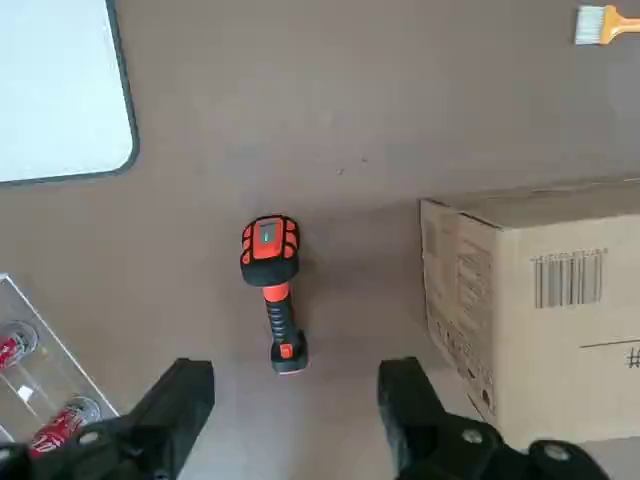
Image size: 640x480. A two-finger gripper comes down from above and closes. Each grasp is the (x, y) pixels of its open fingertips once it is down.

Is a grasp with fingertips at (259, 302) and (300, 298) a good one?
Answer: Yes

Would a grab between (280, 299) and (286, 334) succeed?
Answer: No

